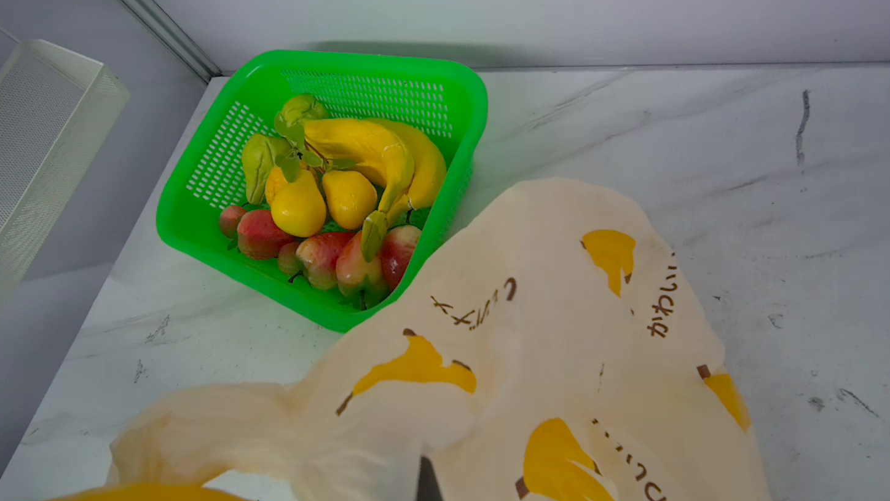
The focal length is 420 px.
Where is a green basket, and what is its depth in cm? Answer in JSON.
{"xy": [421, 92], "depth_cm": 43.9}
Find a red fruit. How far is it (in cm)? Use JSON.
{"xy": [401, 241], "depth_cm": 39.0}
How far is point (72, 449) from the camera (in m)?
0.55
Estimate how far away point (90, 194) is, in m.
0.67
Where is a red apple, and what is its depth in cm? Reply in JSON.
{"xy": [318, 253], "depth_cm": 43.6}
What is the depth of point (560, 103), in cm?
45.1
